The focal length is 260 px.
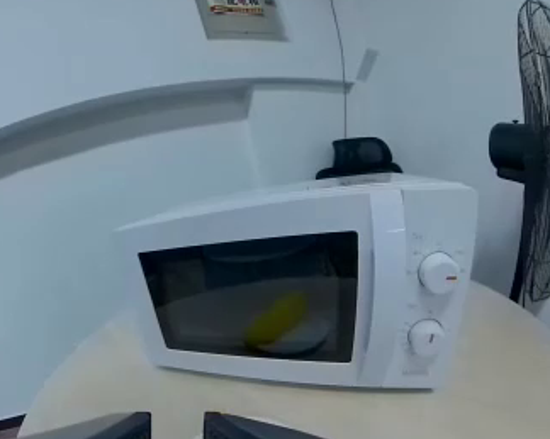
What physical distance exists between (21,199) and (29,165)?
0.514ft

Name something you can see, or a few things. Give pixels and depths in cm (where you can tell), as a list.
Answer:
- standing fan (547, 146)
- white microwave (291, 297): 29.9 cm

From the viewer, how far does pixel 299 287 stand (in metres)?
0.29

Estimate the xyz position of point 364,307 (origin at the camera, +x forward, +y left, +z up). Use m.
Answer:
(0.281, -0.102, -0.091)

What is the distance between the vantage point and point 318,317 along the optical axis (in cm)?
29.9

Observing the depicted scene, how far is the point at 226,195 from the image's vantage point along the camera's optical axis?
4.315ft

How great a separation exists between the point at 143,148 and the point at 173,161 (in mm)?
154

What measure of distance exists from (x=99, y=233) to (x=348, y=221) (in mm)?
1094

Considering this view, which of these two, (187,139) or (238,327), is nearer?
(238,327)

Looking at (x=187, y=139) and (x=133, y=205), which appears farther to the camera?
(x=187, y=139)

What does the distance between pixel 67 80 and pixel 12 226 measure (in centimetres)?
67.0

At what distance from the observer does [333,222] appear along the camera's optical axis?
27.4 centimetres

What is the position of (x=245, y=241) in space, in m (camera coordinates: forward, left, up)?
(0.289, 0.032, -0.024)

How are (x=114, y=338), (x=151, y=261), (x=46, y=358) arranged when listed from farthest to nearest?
(x=46, y=358)
(x=114, y=338)
(x=151, y=261)

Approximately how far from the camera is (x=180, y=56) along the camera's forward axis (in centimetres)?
102.5

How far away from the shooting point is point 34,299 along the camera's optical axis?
0.79 m

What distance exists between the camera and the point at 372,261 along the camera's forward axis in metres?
0.27

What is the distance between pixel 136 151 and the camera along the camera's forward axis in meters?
1.06
